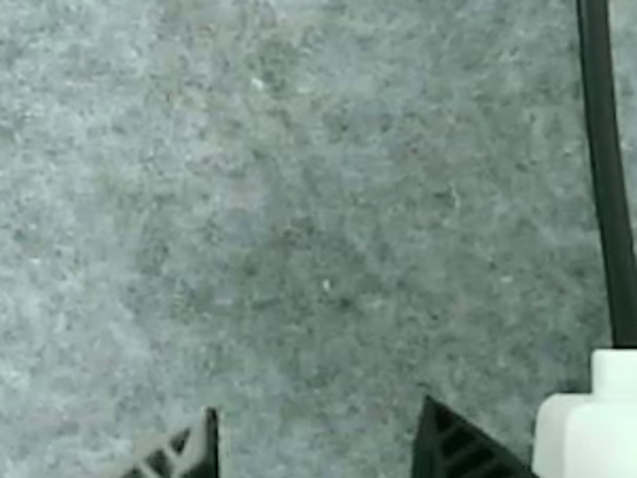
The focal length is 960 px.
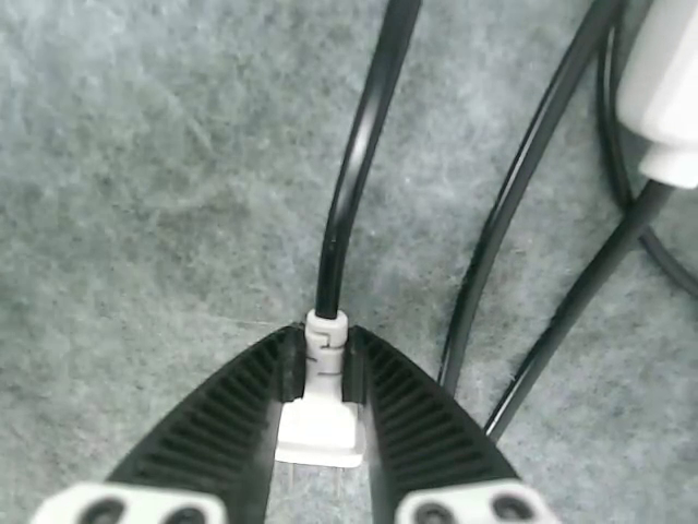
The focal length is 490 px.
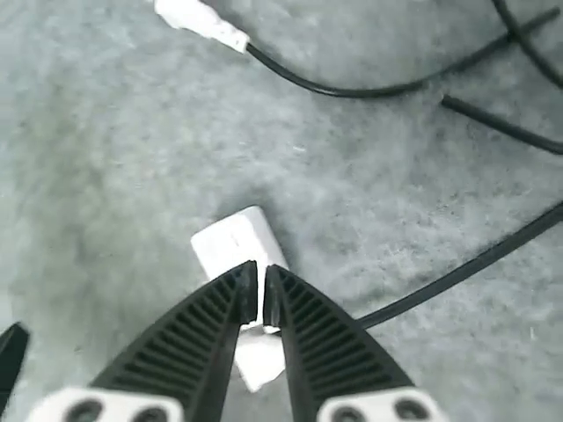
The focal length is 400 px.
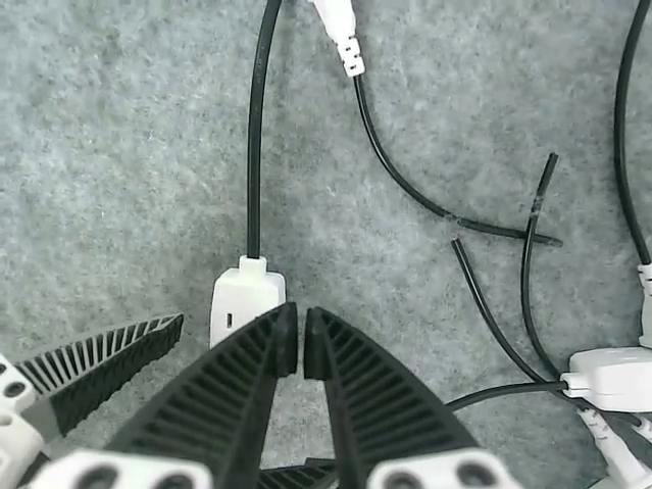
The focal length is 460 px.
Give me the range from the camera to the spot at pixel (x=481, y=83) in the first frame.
16.4 centimeters
